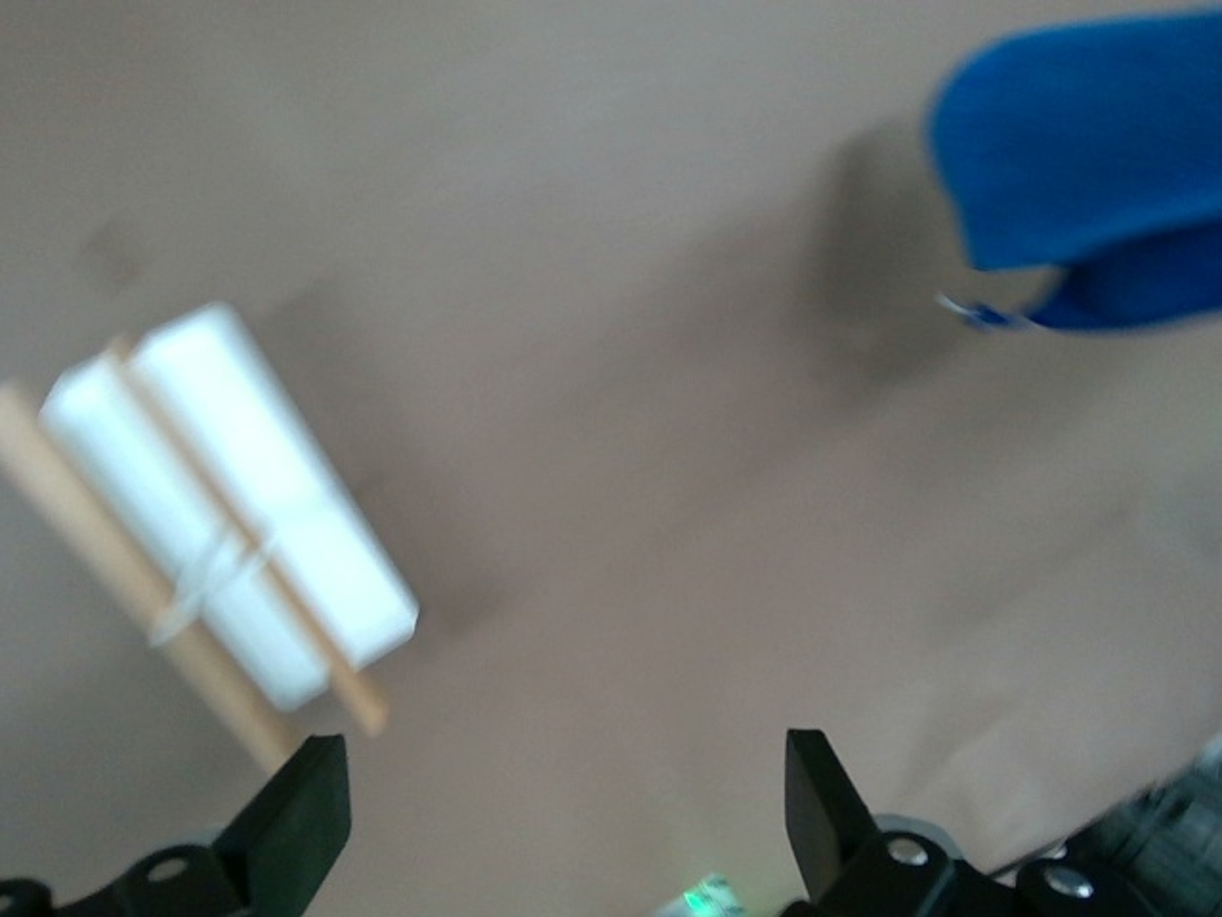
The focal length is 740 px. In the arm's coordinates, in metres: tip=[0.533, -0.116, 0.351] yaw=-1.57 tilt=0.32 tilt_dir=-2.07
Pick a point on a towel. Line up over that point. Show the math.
Towel: pixel (1075, 134)
Where the gripper would land: (454, 441)
Offset right in the picture ≈ 0.305 m
Offset up in the picture ≈ 0.169 m
Picture right, in the arm's axes = (cos(yaw), sin(yaw)) = (cos(-1.57), sin(-1.57)) = (0.001, -1.000)
Picture up, in the arm's axes = (-sin(yaw), cos(yaw)) = (1.000, 0.001)
Move = offset right * picture right + offset up * picture up = 0.305 * (0.001, -1.000) + 0.169 * (1.000, 0.001) = (0.169, -0.305) m
New position = tip + move = (0.533, -0.116) + (0.169, -0.305) = (0.702, -0.421) m
Distance to move = sqrt(0.169^2 + (-0.305)^2) = 0.349 m
Lined up before moving (within 0.02 m)? 0.349 >= 0.02, so no
